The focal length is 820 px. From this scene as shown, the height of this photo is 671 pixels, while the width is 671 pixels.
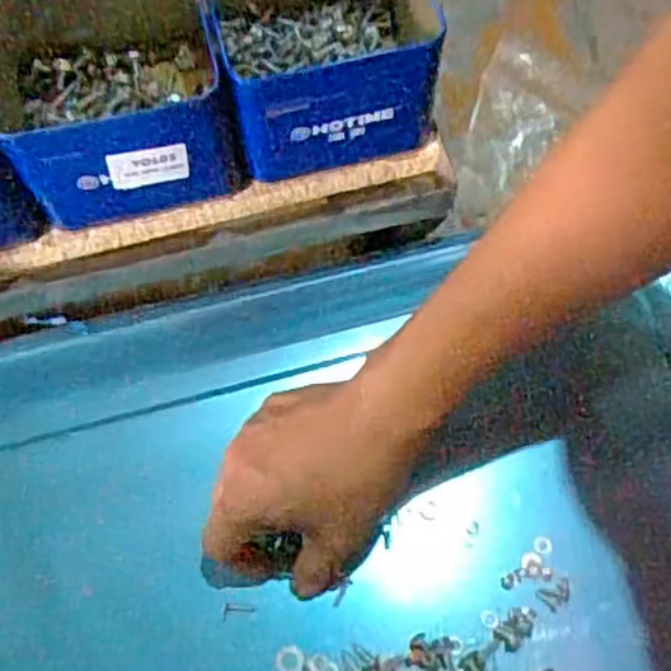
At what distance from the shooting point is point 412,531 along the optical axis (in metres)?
0.490

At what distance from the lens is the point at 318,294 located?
0.508 meters

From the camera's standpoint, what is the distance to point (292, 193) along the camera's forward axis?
19.00 inches

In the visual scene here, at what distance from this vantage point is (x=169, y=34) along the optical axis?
48.8 centimetres

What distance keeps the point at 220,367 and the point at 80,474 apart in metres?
0.107

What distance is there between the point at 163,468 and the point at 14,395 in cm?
9.9

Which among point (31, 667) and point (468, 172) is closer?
point (31, 667)

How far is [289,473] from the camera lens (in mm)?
410

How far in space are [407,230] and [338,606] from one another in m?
0.224

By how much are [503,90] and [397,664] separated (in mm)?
390

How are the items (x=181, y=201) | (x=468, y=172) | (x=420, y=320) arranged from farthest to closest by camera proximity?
(x=468, y=172), (x=181, y=201), (x=420, y=320)

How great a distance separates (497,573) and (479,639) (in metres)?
0.039

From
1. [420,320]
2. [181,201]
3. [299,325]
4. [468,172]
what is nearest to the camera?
[420,320]

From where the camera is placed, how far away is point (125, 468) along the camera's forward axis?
0.514m

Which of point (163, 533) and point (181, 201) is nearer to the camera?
point (181, 201)

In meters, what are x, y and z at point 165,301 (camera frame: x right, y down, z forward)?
(-0.100, -0.020, 0.490)

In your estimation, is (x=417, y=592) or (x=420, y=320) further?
(x=417, y=592)

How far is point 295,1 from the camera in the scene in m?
0.495

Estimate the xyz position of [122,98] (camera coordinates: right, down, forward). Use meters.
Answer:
(-0.122, -0.136, 0.475)

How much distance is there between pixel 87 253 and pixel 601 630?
368mm

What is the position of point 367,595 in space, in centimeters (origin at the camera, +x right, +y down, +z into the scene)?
(1.9, 15.0, 47.6)

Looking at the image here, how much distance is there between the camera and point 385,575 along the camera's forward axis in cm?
48.1

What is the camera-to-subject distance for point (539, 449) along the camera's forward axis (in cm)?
51.0
